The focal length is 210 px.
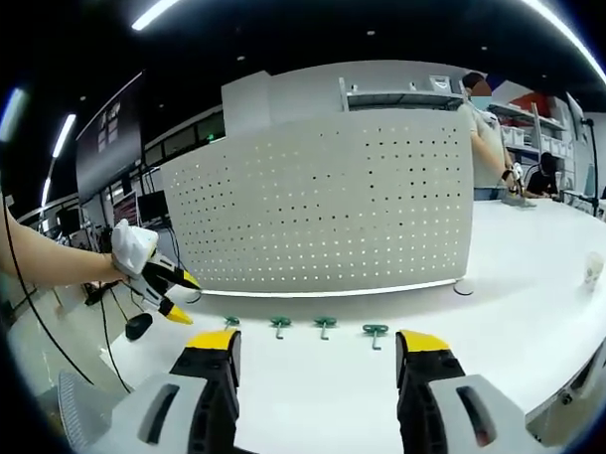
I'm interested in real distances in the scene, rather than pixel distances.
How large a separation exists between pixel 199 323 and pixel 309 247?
0.311 m

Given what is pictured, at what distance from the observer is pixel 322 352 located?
0.295 metres

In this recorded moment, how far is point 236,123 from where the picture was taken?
103.98 inches

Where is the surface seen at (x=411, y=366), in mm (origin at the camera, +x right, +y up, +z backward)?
(43, -56, -62)

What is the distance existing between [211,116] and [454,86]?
4011mm

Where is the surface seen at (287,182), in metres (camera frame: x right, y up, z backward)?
(-0.029, 0.084, -0.390)

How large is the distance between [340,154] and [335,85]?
2802 millimetres

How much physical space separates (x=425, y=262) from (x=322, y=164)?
0.289 m

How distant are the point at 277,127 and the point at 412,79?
3058mm

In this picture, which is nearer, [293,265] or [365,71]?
[293,265]

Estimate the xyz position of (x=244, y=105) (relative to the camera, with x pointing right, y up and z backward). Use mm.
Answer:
(-844, 1726, -2552)

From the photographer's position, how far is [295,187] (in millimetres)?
389

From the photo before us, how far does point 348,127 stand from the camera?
336 millimetres

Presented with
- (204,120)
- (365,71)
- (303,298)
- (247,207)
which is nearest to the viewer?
(247,207)

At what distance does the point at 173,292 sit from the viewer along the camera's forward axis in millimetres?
556

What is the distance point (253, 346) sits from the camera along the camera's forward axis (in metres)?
0.327

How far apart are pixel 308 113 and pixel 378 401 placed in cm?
303.4

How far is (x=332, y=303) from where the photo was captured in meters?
0.419

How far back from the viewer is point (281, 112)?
268.9cm

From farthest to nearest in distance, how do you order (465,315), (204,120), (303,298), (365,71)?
1. (204,120)
2. (365,71)
3. (303,298)
4. (465,315)

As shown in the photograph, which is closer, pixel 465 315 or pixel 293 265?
pixel 465 315

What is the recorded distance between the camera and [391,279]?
40.7 centimetres

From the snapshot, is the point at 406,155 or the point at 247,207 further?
the point at 247,207
